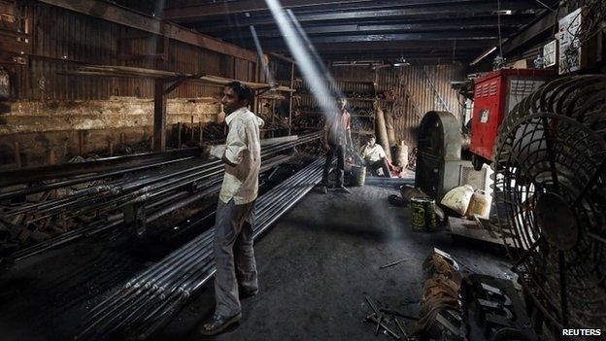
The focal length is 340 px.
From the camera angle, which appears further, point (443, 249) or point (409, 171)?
point (409, 171)

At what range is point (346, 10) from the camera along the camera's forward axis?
6.79 m

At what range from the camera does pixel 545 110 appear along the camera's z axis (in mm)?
1908

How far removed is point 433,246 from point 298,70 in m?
11.6

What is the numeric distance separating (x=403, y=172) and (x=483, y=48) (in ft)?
14.9

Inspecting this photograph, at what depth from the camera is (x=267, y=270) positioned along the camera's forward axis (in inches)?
166

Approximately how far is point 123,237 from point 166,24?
4.35 m

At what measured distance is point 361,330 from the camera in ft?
10.2

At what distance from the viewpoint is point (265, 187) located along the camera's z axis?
27.9ft

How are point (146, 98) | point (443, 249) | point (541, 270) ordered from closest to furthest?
point (541, 270) → point (443, 249) → point (146, 98)

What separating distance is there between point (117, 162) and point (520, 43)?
785 cm

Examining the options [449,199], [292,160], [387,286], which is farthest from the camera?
[292,160]

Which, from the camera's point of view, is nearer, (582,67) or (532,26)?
(582,67)

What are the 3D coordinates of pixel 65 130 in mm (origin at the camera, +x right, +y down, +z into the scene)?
(-4183, -701, 6074)

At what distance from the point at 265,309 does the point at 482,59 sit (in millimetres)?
11121

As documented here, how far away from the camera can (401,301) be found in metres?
3.61

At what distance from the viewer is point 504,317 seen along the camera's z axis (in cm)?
257

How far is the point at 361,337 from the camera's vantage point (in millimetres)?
3029

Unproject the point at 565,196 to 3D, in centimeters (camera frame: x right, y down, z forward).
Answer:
(136, 14, 178)

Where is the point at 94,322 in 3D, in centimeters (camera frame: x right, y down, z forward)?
(-171, 124, 283)

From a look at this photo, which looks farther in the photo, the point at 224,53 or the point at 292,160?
the point at 292,160

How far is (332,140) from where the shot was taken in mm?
8453

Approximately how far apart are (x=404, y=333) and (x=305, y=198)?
4.78m
